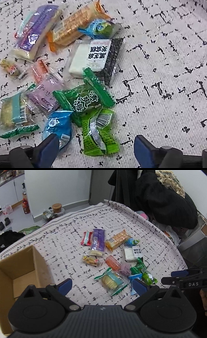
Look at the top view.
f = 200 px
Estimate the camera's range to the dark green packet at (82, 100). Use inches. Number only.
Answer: 9
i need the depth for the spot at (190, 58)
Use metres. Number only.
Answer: 0.24
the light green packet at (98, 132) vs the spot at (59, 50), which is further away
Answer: spot at (59, 50)
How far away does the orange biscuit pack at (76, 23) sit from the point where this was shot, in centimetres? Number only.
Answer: 29
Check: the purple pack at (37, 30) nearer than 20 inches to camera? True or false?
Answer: true
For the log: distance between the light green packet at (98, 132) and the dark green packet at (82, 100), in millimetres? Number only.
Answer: 42
